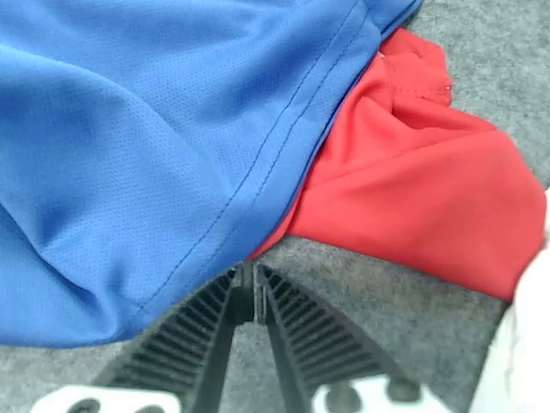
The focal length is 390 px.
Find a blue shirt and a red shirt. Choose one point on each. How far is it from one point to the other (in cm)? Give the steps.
Blue shirt: at (130, 129), depth ≈ 13.3 cm
Red shirt: at (412, 198), depth ≈ 13.8 cm
Difference in the image plane ≈ 10.1 cm
Depth difference = 13.8 - 13.3 = 0.5 cm
Straight-line distance = √(difference in the image plane² + depth difference²) = √(10.1² + 0.5²) = 10.1 cm
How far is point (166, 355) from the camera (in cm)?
8.6
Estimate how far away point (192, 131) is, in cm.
14.7
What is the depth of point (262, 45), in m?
0.15
